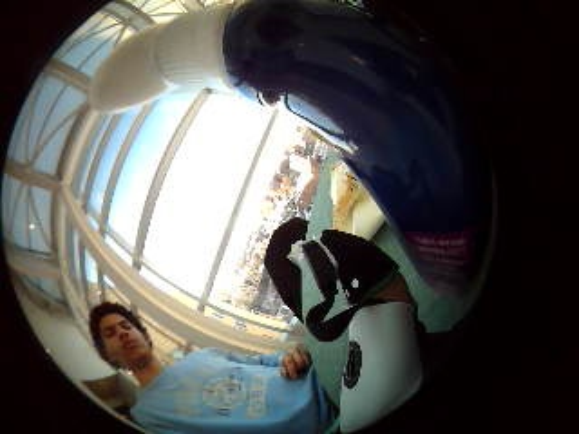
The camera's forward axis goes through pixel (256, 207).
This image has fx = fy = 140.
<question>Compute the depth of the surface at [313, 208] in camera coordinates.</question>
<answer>1.9 feet.</answer>
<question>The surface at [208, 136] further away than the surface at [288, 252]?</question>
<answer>Yes.</answer>
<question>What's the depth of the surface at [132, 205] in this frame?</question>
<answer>6.0 feet.</answer>
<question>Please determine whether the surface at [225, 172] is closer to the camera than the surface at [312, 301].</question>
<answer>No.</answer>
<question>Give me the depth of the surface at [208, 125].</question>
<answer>5.9 feet.</answer>
